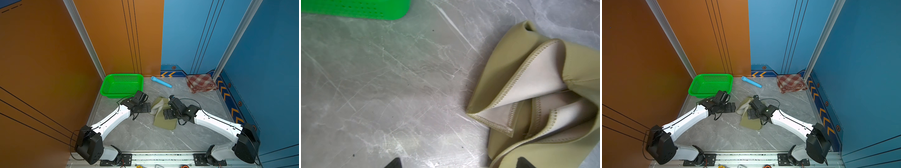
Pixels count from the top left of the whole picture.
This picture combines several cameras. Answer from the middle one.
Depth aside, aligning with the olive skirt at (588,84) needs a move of 17.1 cm right and 3.1 cm up.
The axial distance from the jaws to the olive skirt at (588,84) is 8.2 cm.
